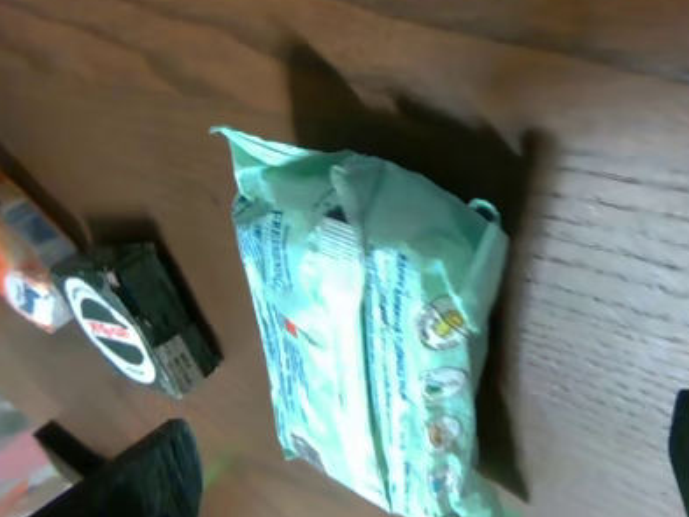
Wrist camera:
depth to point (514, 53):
10.0 cm
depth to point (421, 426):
13.6 cm
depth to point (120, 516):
8.0 cm
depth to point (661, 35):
8.2 cm
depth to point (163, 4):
15.8 cm
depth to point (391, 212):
11.3 cm
